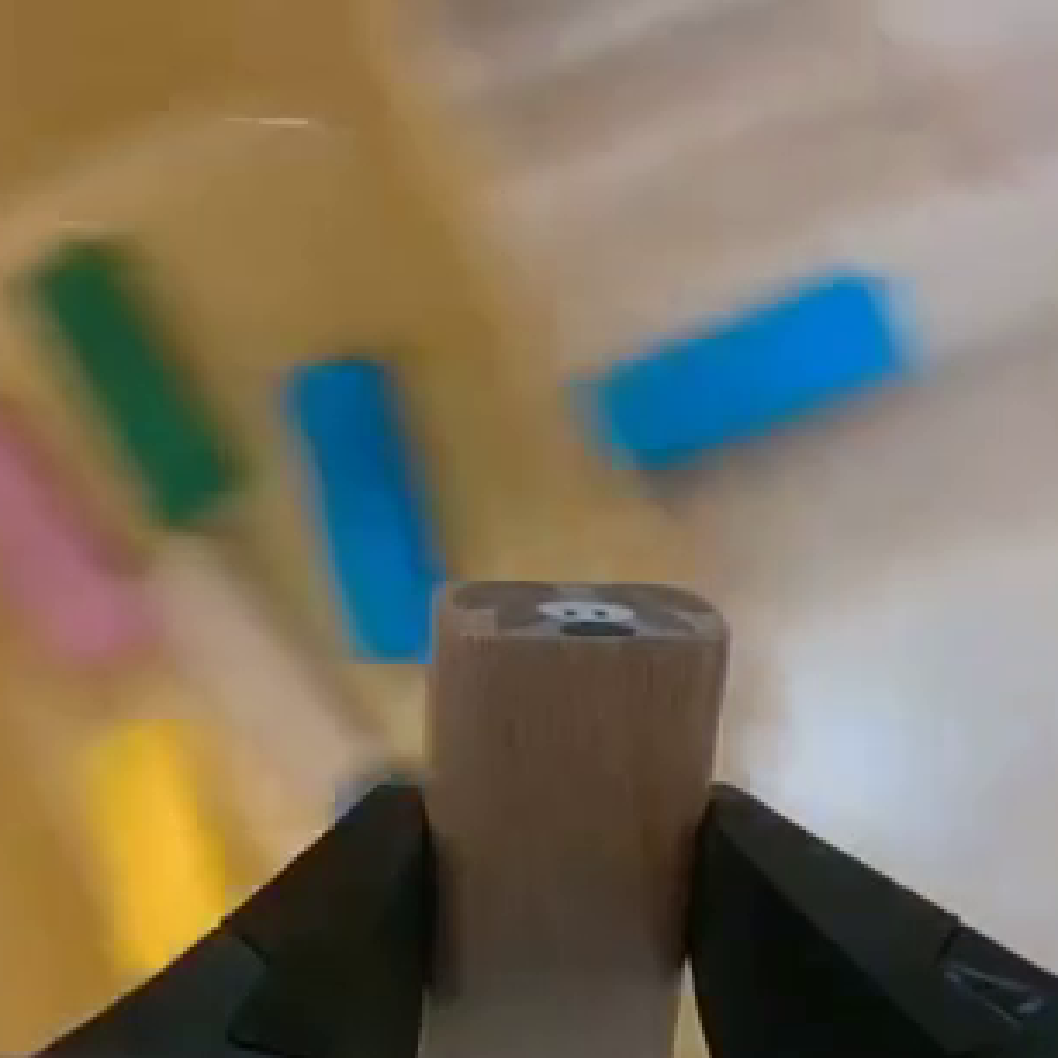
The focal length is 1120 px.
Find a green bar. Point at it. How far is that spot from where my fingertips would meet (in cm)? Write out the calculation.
Where the fingertips would meet: at (560, 829), depth ≈ 11.0 cm
Green bar: at (119, 368), depth ≈ 28.9 cm
Ahead = object depth − fingertip depth = 28.9 − 11.0 = 17.9 cm
Right of the fingertips ≈ -9.7 cm
Down from the fingertips ≈ -8.8 cm
Straight-line distance = √(ahead² + right² + down²) = √(17.9² + (-9.7)² + (-8.8)²) = 22.2 cm
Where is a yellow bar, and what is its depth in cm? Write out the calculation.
Position in the image: (160, 848)
Opposite edges: (90, 857), (221, 824)
Size in the image = √((221 − 90)² + (857 − 824)²) = 135 px
Real size ≈ 3.7 cm
Depth = focal length × real size / size in the image = 1120 × 3.7 / 135 = 30.7 cm
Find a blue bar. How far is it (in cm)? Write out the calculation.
Position in the image: (364, 509)
Opposite edges: (333, 362), (411, 663)
Size in the image = √((411 − 333)² + (663 − 362)²) = 311 px
Real size ≈ 7.8 cm
Depth = focal length × real size / size in the image = 1120 × 7.8 / 311 = 28.1 cm
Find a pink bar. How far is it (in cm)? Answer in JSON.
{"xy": [32, 530], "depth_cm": 29.8}
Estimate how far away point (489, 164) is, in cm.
28.6
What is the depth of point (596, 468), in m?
0.291
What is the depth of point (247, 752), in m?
0.297
